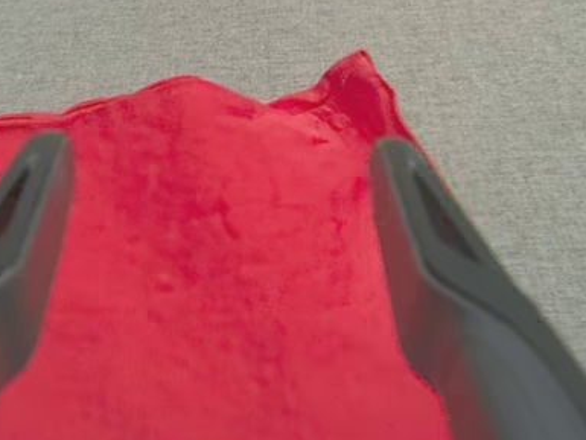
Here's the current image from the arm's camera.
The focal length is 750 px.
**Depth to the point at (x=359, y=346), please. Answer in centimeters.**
21.9

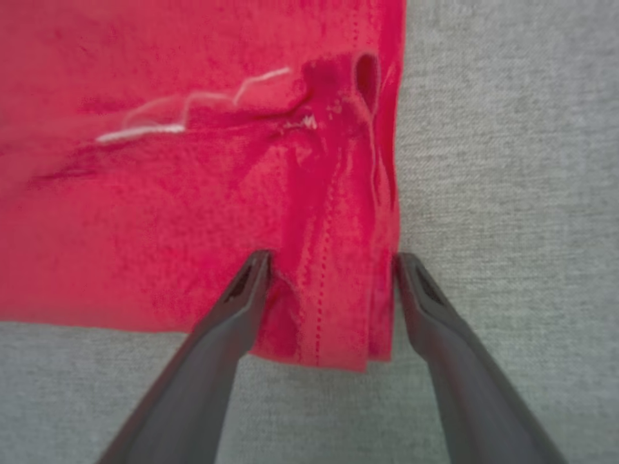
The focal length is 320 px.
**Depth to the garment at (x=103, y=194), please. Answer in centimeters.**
10.8

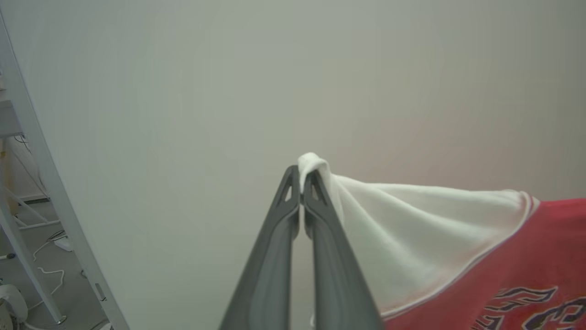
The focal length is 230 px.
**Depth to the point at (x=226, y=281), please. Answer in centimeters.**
27.5

